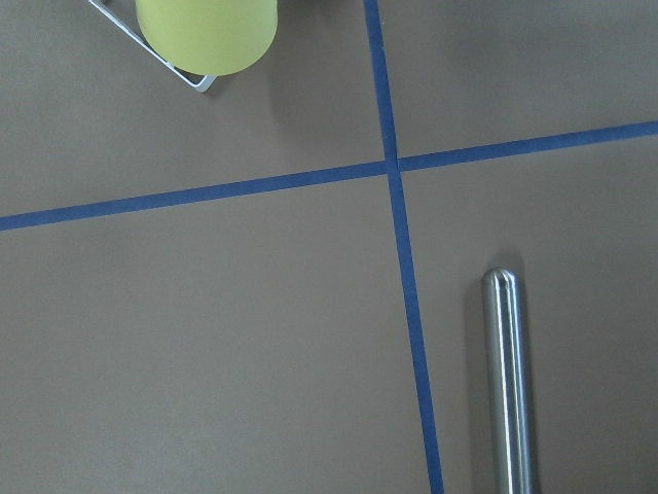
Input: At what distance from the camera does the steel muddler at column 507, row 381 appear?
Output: 34.4 cm
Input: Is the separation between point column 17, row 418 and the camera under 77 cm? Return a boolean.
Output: true
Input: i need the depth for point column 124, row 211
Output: 35.2 cm
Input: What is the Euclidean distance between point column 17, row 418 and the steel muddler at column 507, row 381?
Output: 36.7 cm
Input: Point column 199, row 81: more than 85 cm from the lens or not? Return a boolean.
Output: false
